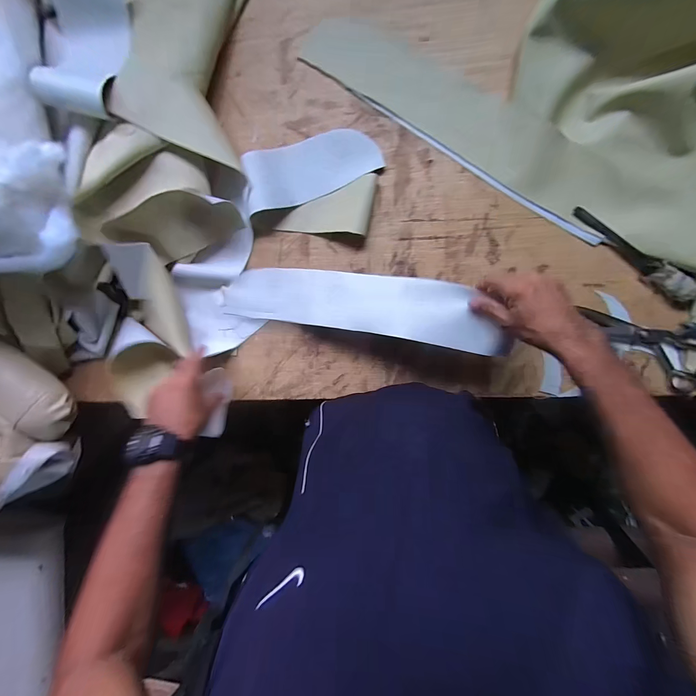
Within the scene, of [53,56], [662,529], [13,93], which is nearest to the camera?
[662,529]

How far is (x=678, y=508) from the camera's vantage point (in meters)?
0.294

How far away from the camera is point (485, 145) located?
0.527 metres

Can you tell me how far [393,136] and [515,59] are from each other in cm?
20.5

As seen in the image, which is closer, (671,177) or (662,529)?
(662,529)

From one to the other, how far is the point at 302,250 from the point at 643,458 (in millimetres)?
541

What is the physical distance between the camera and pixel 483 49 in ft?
1.608

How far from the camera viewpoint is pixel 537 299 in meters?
0.369

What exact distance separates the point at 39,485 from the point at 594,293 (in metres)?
1.031

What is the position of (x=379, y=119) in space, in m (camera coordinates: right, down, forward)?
(0.053, -0.384, 0.525)

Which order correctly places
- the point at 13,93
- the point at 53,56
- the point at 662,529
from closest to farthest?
the point at 662,529, the point at 13,93, the point at 53,56

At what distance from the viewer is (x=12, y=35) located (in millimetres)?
428

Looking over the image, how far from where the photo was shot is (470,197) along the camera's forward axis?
20.66 inches

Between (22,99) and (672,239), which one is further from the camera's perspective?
(672,239)

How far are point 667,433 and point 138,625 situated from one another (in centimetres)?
58.0

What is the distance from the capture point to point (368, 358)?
0.575 metres

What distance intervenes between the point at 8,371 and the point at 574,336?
843mm

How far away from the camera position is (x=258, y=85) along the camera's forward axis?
21.23 inches

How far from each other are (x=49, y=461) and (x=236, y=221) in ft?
1.755

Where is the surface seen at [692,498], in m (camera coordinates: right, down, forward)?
(0.319, 0.140, 0.289)

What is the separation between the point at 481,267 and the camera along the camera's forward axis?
0.537m

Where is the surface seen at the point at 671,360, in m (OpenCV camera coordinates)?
(0.536, 0.021, 0.516)

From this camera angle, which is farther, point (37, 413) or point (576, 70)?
point (37, 413)
